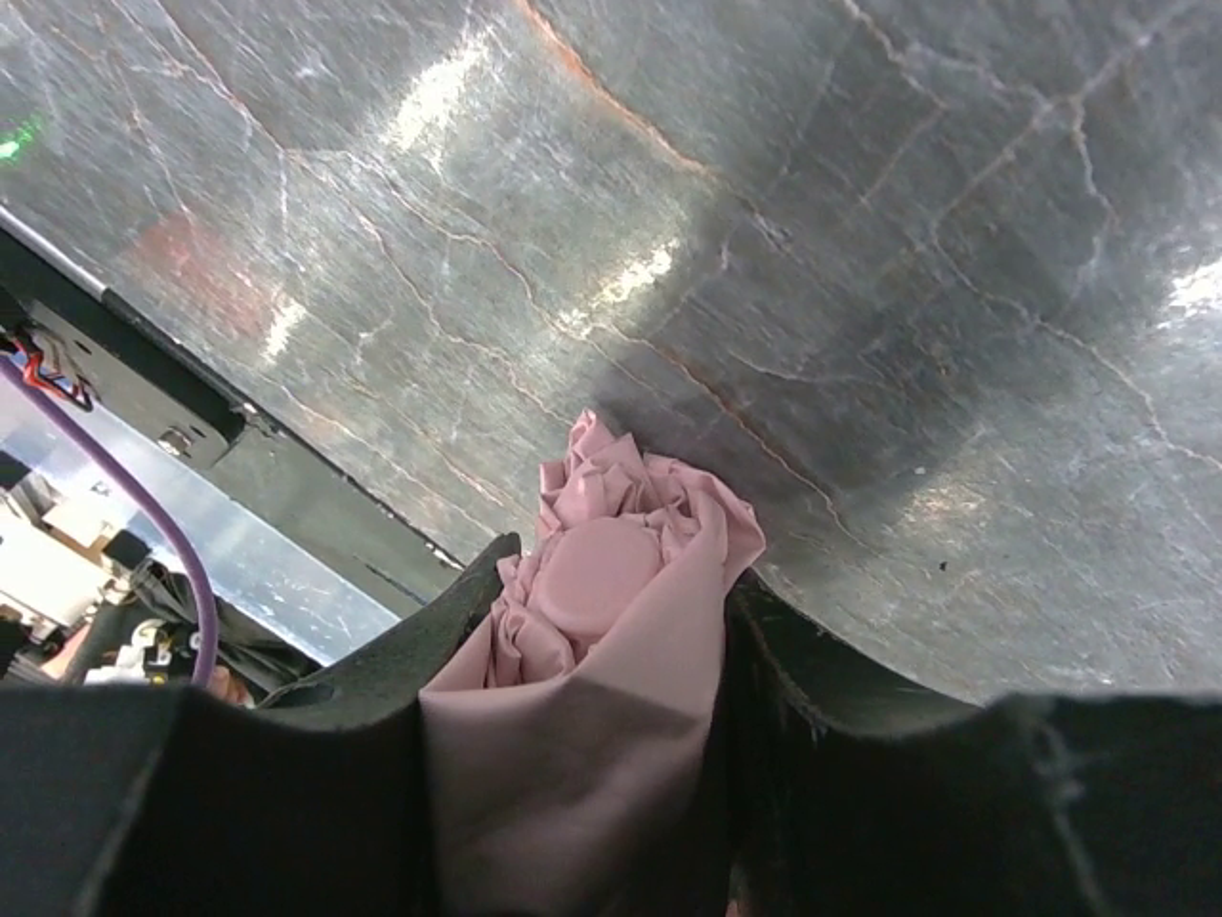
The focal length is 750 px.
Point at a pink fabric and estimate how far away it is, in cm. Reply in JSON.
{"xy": [566, 717], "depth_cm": 8.5}
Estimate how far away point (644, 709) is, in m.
0.088
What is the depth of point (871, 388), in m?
0.100
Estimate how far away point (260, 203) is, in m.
0.136
